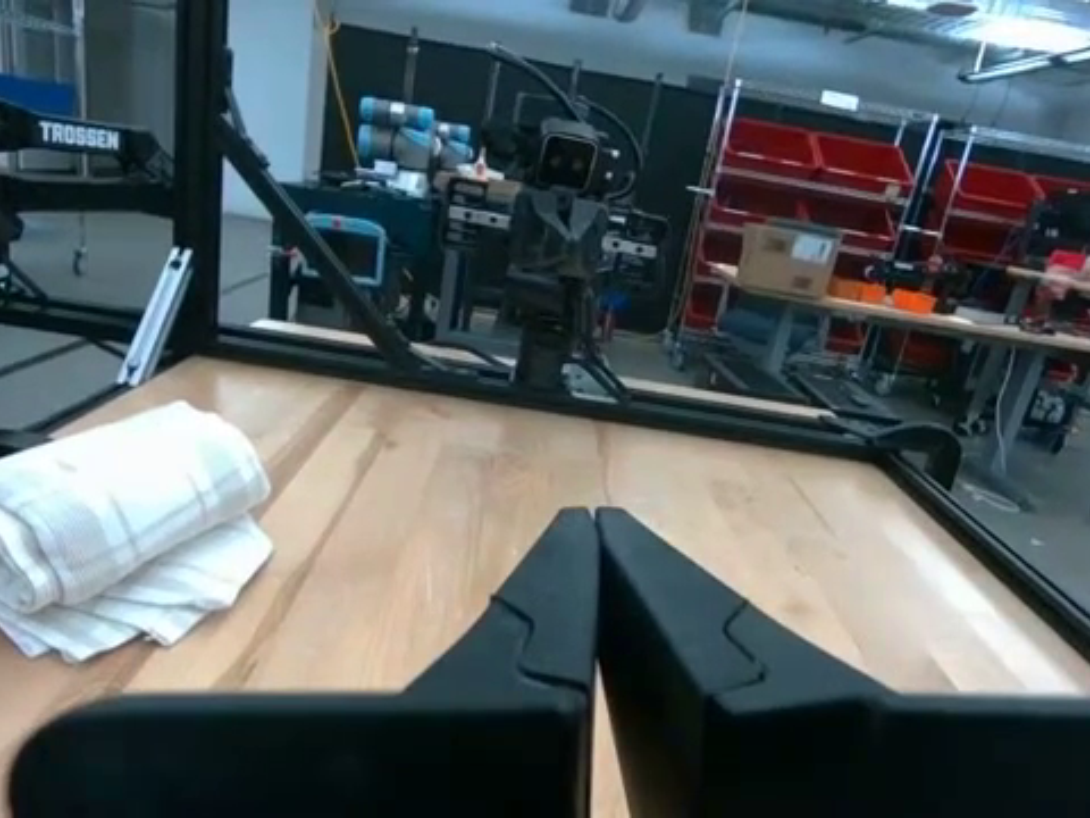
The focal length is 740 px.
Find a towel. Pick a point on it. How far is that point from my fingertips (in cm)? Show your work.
Where the fingertips would meet: at (597, 538), depth: about 10.9 cm
Towel: at (96, 541), depth: about 32.9 cm
Ahead = object depth - fingertip depth = 32.9 - 10.9 = 22.0 cm
Right of the fingertips: about -20.3 cm
Down from the fingertips: about 4.0 cm
Total distance = sqrt(ahead^2 + right^2 + down^2) = sqrt(22.0^2 + (-20.3)^2 + 4.0^2) = 30.2 cm
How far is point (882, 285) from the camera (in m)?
3.13
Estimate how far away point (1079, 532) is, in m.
2.91
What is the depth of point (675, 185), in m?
3.82
